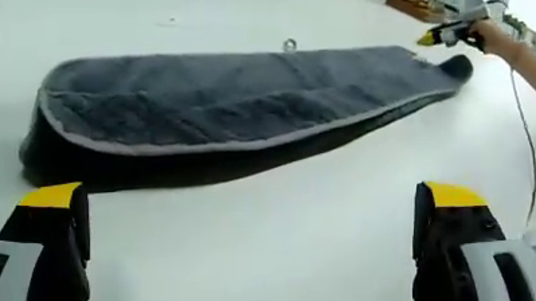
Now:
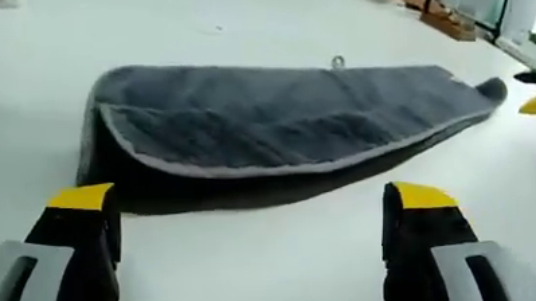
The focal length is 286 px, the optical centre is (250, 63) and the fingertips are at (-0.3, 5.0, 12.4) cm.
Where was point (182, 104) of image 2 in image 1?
[121, 90]
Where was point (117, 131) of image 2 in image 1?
[50, 113]
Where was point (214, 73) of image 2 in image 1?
[158, 61]
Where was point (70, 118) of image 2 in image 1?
[25, 109]
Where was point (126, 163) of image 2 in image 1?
[58, 142]
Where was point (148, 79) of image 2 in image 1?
[94, 70]
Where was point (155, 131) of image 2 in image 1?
[88, 113]
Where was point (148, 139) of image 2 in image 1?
[79, 120]
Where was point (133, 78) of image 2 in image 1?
[82, 69]
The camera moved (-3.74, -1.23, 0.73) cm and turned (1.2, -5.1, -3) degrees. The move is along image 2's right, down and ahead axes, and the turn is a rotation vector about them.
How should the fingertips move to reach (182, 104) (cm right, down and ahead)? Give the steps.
Same point in image 1: (121, 90)
Lens distortion: too large to triangulate
Estimated depth ≈ 27.8 cm
Right of the camera ≈ -6.8 cm
Down from the camera ≈ 4.1 cm
From the fingertips = (right, down, depth) − fingertips = (-6.8, 4.1, 27.8) − (-0.3, 5.0, 12.4) = (-6.5, -0.9, 15.4) cm
Between the fingers? no
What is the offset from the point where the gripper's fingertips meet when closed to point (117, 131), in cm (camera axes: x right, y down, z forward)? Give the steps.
Same point in image 1: (50, 113)
Lens distortion: too large to triangulate
Estimated depth ≈ 16.9 cm
Right of the camera ≈ -8.7 cm
Down from the camera ≈ 4.4 cm
From the fingertips = (right, down, depth) − fingertips = (-8.7, 4.4, 16.9) − (-0.3, 5.0, 12.4) = (-8.4, -0.6, 4.5) cm
Between the fingers? no
